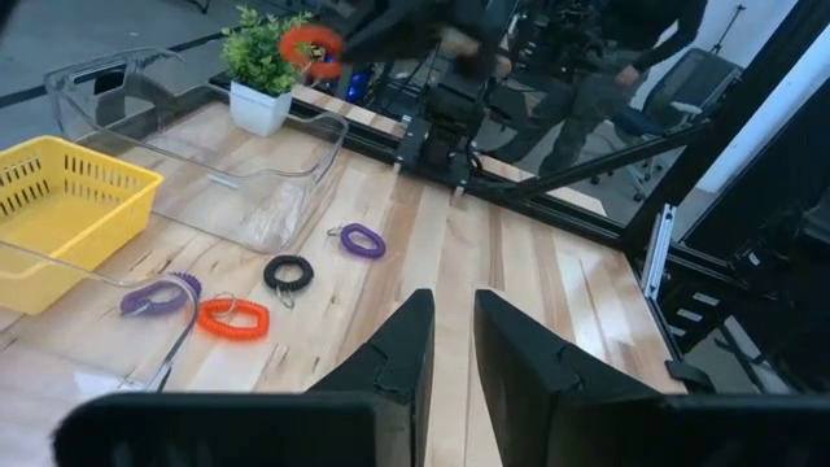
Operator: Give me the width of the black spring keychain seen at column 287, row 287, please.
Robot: About 4.6 cm, judging by the image.
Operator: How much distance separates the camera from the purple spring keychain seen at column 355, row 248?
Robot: Somewhere near 49.8 cm.
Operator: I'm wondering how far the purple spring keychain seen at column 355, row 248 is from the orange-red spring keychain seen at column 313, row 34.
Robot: 24.0 cm or so.
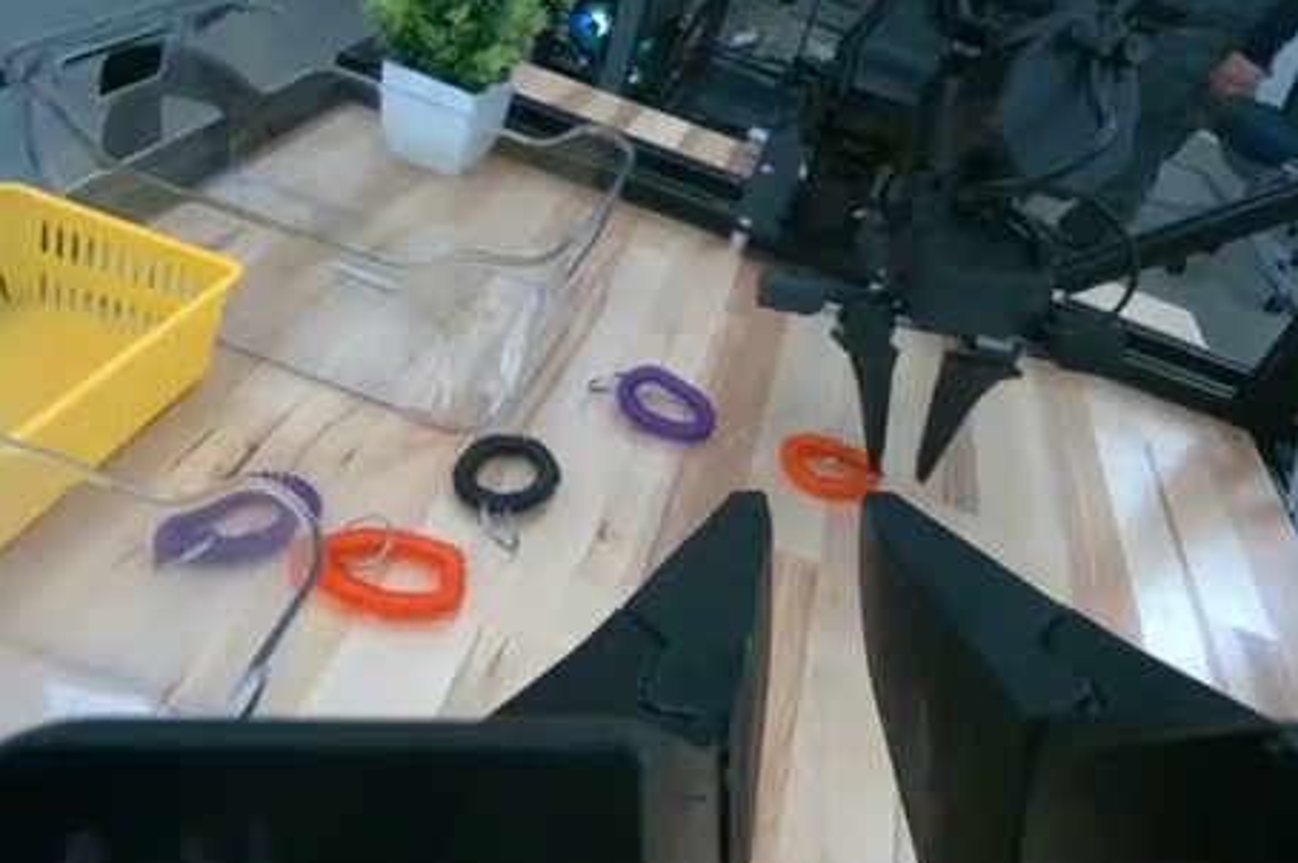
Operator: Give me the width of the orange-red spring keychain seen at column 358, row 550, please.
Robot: About 5.6 cm, judging by the image.
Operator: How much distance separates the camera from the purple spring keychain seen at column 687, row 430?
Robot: Somewhere near 50.4 cm.
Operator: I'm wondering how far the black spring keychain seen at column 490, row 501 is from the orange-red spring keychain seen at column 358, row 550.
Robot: 6.0 cm or so.
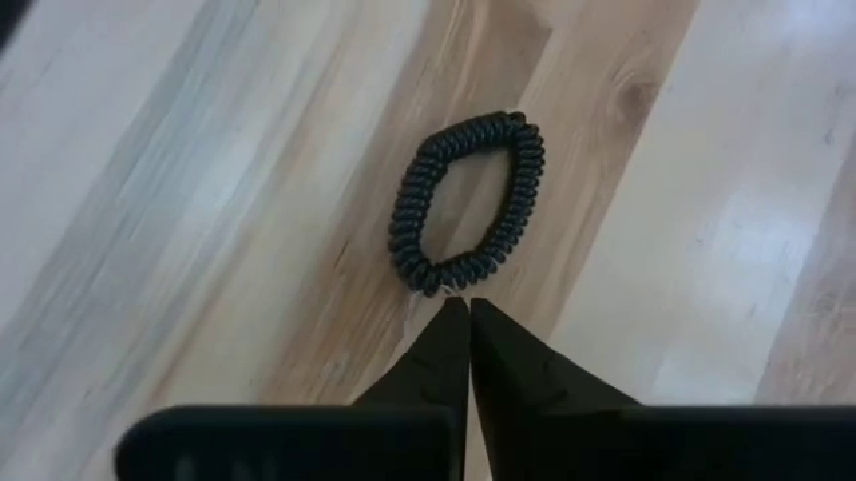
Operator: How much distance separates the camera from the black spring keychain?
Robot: Somewhere near 13.0 cm.
